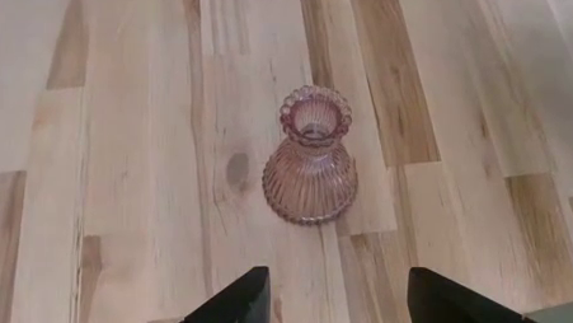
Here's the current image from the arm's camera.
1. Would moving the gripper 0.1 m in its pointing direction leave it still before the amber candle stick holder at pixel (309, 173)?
Yes.
